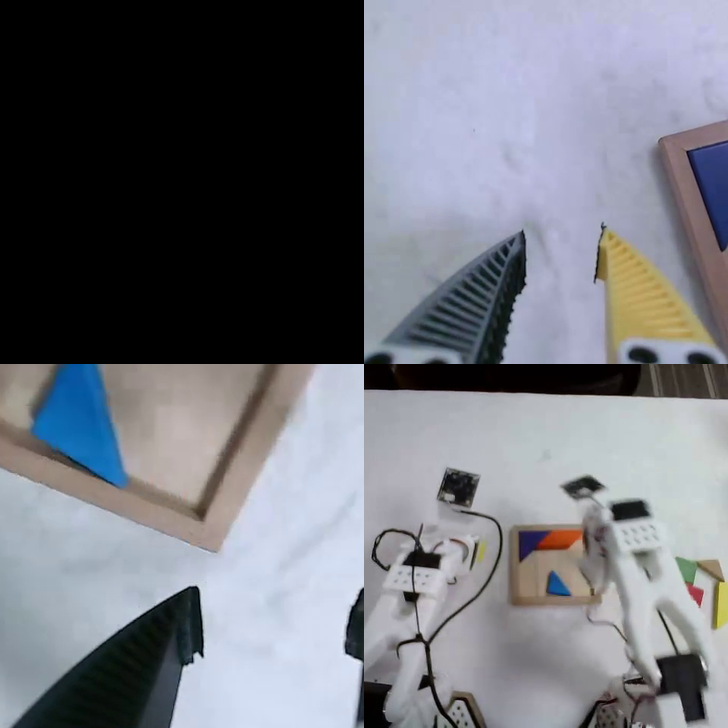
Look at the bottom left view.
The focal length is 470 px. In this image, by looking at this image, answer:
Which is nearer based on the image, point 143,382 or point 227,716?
point 143,382

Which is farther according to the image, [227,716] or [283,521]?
[227,716]

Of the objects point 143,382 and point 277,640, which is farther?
point 277,640

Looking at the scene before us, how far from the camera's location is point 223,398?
0.151 meters

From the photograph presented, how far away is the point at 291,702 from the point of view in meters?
0.211

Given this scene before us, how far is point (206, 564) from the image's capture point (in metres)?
0.182

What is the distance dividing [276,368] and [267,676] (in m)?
0.128

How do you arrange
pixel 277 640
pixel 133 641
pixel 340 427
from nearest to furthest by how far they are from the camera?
1. pixel 133 641
2. pixel 340 427
3. pixel 277 640

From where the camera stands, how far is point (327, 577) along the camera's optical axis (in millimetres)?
179

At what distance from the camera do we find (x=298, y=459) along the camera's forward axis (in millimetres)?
159

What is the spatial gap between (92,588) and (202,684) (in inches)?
2.58

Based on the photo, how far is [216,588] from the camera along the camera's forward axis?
0.187 metres

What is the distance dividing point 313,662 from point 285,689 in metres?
0.019

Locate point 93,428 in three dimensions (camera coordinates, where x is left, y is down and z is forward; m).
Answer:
(0.028, -0.037, 0.154)

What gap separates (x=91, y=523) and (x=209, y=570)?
4.7 cm

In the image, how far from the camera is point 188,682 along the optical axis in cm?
21.1

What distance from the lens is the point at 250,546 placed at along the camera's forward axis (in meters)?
0.177

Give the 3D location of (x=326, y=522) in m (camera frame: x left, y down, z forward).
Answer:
(-0.053, -0.008, 0.169)

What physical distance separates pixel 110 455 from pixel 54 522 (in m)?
0.039

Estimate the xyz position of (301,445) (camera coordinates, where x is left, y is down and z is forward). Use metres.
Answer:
(-0.040, -0.034, 0.157)

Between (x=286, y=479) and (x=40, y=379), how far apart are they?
87mm

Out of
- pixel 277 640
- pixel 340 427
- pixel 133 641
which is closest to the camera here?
pixel 133 641

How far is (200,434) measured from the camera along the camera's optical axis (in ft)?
0.518
